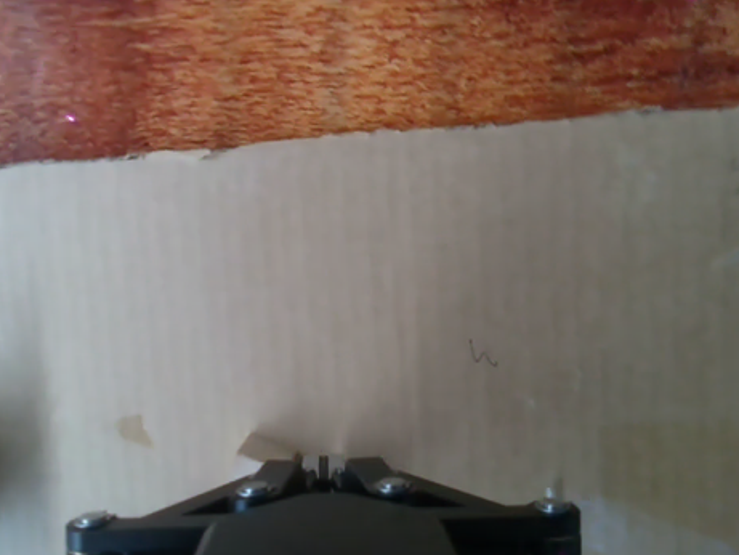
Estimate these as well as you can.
distance from camera to the surface at <512, 48>?
Answer: about 253 mm
Give the depth of the surface at <329, 101> relative to the camera.
Answer: about 262 mm
How far back from the lens is the surface at <590, 21>?
Answer: about 249 mm
How far into the scene is the surface at <545, 374>, counting from the camera?
Answer: about 264 mm
